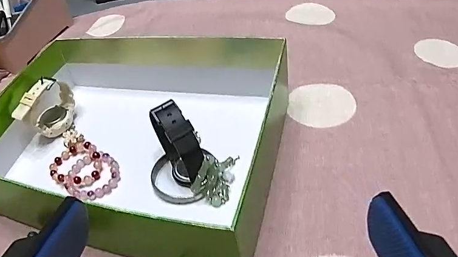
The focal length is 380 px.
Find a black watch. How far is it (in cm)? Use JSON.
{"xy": [176, 133], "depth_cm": 28.8}
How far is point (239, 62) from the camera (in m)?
0.37
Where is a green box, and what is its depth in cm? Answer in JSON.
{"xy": [217, 73], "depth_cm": 38.5}
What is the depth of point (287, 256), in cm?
25.1
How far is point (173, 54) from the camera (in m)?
0.38
